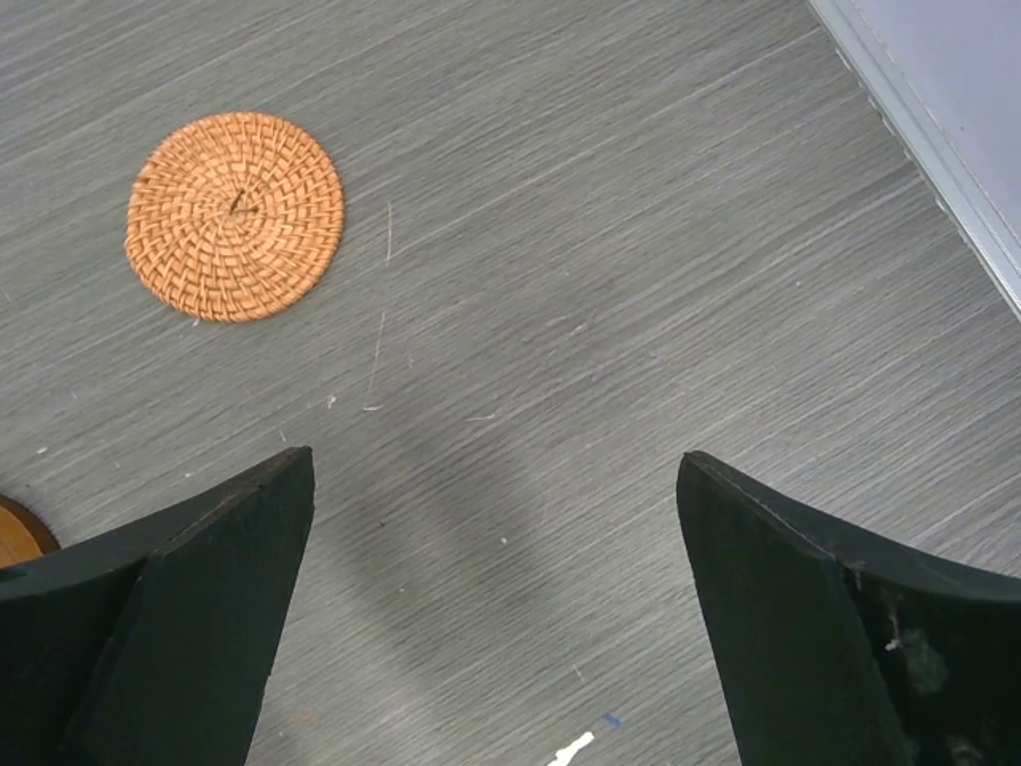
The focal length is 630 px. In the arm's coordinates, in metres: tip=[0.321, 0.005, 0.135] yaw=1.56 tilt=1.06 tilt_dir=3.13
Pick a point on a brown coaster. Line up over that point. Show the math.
Brown coaster: at (26, 538)
Where the gripper would land: (495, 483)
Offset right in the image: about -0.192 m
Offset up in the image: about -0.023 m
Image right, in the arm's axes = (cos(yaw), sin(yaw)) = (cos(1.56), sin(1.56)) = (0.011, 1.000)
Image up, in the arm's axes = (-sin(yaw), cos(yaw)) = (-1.000, 0.011)
Move = offset right * image right + offset up * image up = -0.192 * (0.011, 1.000) + (-0.023) * (-1.000, 0.011) = (0.021, -0.192) m
New position = tip + move = (0.321, 0.005) + (0.021, -0.192) = (0.342, -0.187) m
Length of the move = sqrt(0.021^2 + (-0.192)^2) = 0.193 m
Already lined up (within 0.02 m)? 0.193 >= 0.02, so no
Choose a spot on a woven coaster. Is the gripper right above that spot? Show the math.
Woven coaster: at (235, 208)
Where the gripper would land: (495, 483)
Offset right in the image: about -0.117 m
Offset up in the image: about 0.121 m
Image right, in the arm's axes = (cos(yaw), sin(yaw)) = (cos(1.56), sin(1.56)) = (0.011, 1.000)
Image up, in the arm's axes = (-sin(yaw), cos(yaw)) = (-1.000, 0.011)
Move = offset right * image right + offset up * image up = -0.117 * (0.011, 1.000) + 0.121 * (-1.000, 0.011) = (-0.122, -0.116) m
New position = tip + move = (0.321, 0.005) + (-0.122, -0.116) = (0.199, -0.111) m
Length of the move = sqrt((-0.122)^2 + (-0.116)^2) = 0.168 m
Lined up (within 0.02 m)? 0.168 >= 0.02, so no
